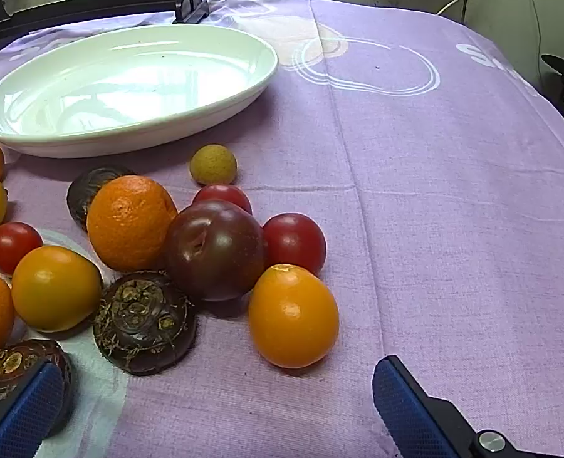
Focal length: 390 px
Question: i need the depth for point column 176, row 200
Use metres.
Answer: Point column 176, row 200 sits about 0.212m away.

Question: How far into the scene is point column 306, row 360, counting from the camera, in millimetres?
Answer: 131mm from the camera.

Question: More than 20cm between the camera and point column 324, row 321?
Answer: Nope

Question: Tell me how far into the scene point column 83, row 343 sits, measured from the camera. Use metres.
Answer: Around 0.143m.

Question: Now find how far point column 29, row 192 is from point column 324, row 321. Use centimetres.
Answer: Roughly 20.0cm.

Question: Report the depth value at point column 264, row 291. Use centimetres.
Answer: It's about 13.7cm away.

